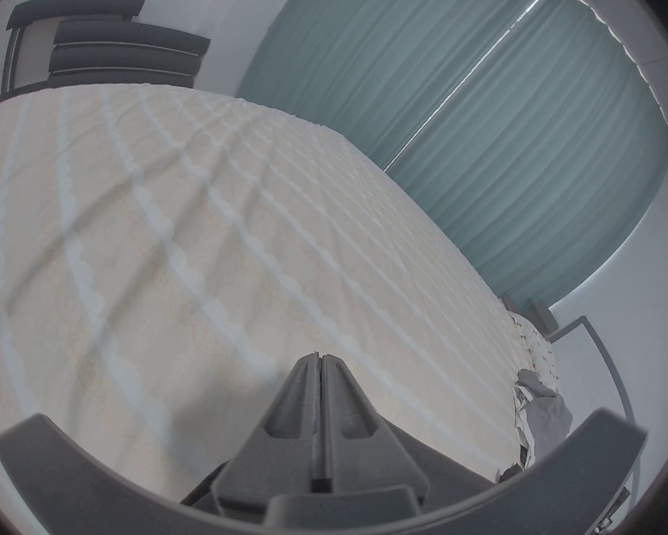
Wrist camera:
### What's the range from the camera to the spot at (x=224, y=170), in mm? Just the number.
231

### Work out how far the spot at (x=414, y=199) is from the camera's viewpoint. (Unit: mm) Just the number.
1345

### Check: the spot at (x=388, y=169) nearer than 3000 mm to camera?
yes

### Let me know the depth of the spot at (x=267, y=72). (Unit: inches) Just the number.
49

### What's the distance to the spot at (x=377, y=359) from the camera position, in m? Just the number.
0.21

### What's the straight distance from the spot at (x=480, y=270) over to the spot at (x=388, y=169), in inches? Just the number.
40

